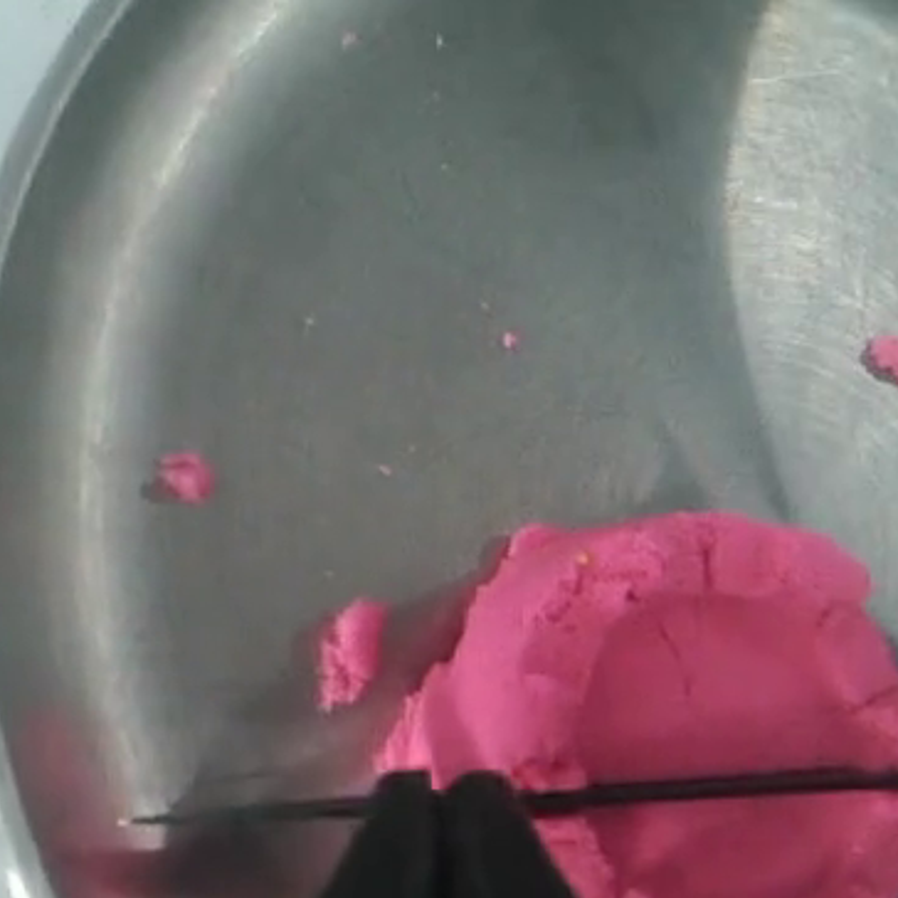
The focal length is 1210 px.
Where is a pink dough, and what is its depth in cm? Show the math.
Location: (351, 640)
Edge pixels: (340, 704), (358, 599)
Apparent size = sqrt((358 - 340)^2 + (704 - 599)^2) = 107 px
Real size: about 1.5 cm
Distance = focal length * real size / apparent size = 1210 * 1.5 / 107 = 17.0 cm
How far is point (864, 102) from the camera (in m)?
0.227
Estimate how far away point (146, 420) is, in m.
0.164
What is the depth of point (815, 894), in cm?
15.5
